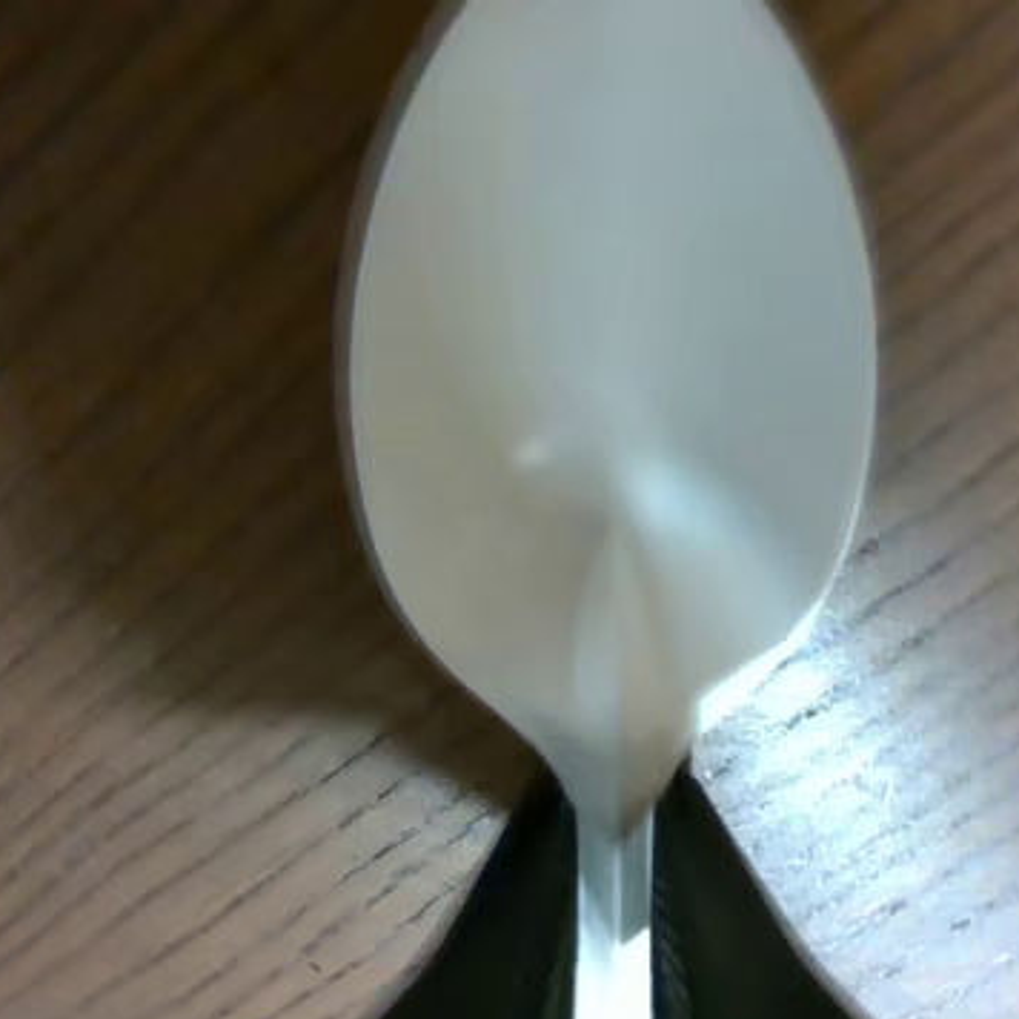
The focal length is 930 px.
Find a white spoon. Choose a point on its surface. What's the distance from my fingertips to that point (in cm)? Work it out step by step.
Where the fingertips would meet: pixel (593, 852), depth ≈ 9.5 cm
White spoon: pixel (613, 347), depth ≈ 7.4 cm
Ahead = object depth - fingertip depth = 7.4 - 9.5 = -2.1 cm
Right of the fingertips ≈ 0.2 cm
Down from the fingertips ≈ -4.8 cm
Straight-line distance = √(ahead² + right² + down²) = √((-2.1)² + 0.2² + (-4.8)²) = 5.2 cm
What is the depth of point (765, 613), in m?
0.09
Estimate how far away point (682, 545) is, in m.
0.08
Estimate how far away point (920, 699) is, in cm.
9.2
